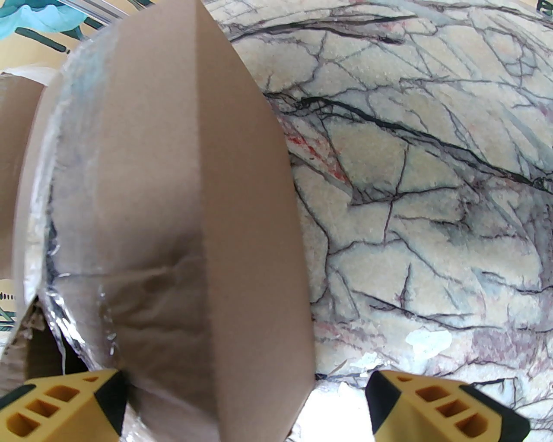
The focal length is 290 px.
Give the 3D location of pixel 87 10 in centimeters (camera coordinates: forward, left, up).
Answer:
(40.8, 35.0, 46.4)

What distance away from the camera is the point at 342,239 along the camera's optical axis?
0.21m

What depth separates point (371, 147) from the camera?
20.7 centimetres

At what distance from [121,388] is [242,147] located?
110mm

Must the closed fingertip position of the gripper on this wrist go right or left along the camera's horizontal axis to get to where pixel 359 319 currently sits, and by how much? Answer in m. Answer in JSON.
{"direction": "right", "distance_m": 0.080}

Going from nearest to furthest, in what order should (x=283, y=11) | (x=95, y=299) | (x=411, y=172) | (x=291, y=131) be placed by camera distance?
1. (x=95, y=299)
2. (x=411, y=172)
3. (x=291, y=131)
4. (x=283, y=11)

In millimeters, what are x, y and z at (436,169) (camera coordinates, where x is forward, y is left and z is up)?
(177, -139, 40)

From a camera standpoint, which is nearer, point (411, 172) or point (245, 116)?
point (245, 116)

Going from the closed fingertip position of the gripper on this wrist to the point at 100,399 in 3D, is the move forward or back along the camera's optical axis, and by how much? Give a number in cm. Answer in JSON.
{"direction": "back", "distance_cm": 2.2}

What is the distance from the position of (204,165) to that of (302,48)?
241mm

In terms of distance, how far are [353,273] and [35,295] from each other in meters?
0.20

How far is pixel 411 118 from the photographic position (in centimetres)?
19.0

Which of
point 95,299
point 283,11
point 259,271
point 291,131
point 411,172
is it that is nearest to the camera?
point 95,299

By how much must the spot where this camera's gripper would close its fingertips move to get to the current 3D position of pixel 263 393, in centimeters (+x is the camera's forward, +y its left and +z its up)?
(1.6, -0.4, -2.2)

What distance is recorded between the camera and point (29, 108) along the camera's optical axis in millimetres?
221

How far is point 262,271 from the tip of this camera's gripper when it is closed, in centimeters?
4.5

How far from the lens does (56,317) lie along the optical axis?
0.09 m

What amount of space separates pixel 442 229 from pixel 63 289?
224mm

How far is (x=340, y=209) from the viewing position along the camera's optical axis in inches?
8.51

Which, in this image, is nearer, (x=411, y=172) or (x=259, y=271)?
(x=259, y=271)

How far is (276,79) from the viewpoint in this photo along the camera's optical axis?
265 mm

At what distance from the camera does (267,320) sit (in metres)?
0.12

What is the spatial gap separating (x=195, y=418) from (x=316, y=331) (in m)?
0.15

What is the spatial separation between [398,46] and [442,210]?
6.09 inches

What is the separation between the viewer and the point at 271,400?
0.372ft

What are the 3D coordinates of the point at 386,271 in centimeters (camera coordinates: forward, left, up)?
(19.0, -9.9, -3.5)

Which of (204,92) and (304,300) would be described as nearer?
(204,92)
